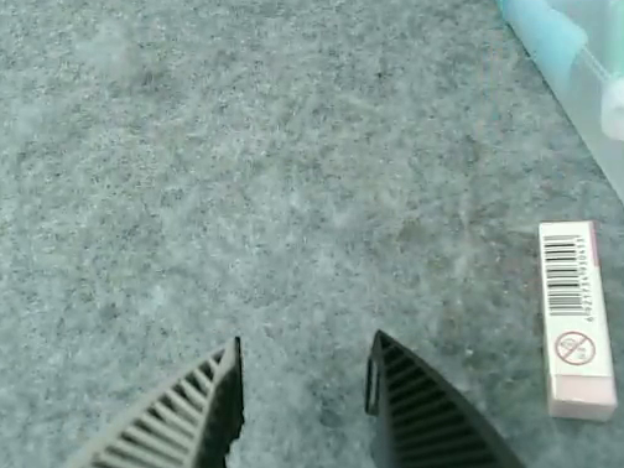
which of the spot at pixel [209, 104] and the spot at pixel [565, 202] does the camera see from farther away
It would be the spot at pixel [209, 104].

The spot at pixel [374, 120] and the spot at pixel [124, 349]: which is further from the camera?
The spot at pixel [374, 120] is farther.

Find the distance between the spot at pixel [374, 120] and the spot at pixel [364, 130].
I get 0.6 cm.

